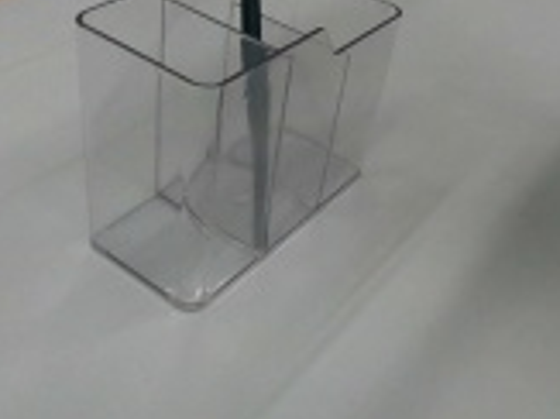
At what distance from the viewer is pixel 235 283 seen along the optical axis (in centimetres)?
30.1

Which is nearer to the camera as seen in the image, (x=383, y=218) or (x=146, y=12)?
(x=146, y=12)

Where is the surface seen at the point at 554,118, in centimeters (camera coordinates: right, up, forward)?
(16.0, 5.3, 43.0)

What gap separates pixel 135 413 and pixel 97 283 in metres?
0.062

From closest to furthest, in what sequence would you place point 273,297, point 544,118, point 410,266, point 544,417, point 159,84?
point 159,84
point 544,417
point 273,297
point 410,266
point 544,118

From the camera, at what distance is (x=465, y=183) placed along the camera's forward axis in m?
0.370

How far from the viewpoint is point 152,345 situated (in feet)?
0.897

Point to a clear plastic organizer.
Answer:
(159, 170)

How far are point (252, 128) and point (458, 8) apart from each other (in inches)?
13.14

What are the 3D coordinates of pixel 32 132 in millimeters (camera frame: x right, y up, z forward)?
(-120, 38, 360)

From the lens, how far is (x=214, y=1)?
297 mm

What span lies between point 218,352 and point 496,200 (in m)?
0.166

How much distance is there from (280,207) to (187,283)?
0.162 ft

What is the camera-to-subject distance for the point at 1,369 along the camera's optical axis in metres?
0.257

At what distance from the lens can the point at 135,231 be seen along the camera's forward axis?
11.10 inches

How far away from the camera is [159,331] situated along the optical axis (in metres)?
0.278

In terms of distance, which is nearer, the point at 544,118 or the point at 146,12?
the point at 146,12

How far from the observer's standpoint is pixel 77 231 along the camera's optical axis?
0.313m
